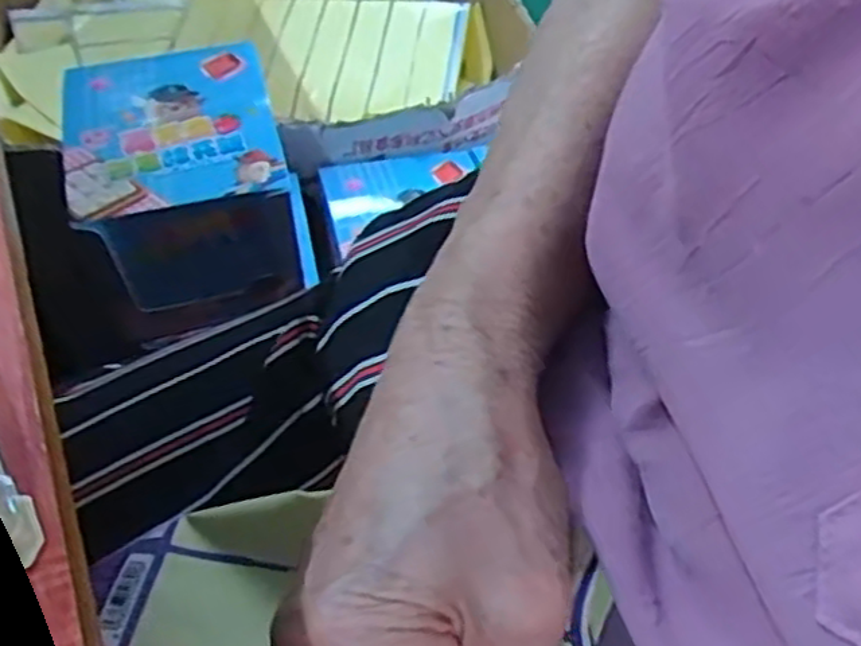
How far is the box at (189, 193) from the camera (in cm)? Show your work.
Opposite edges: (162, 53), (203, 300)
Real size ≈ 18.4 cm
Apparent size = sqrt((203 - 162)^2 + (300 - 53)^2) = 250 px
Focal length ≈ 840 px
Depth = focal length * real size / apparent size = 840 * 18.4 / 250 = 61.8 cm
